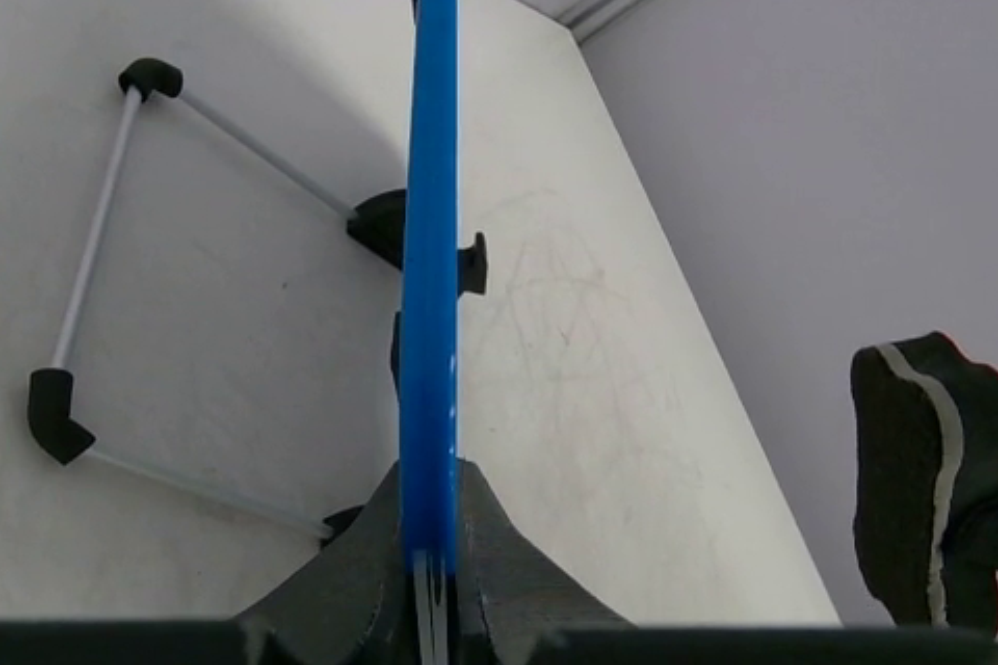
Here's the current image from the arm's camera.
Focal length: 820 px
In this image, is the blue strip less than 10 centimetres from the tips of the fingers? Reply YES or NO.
YES.

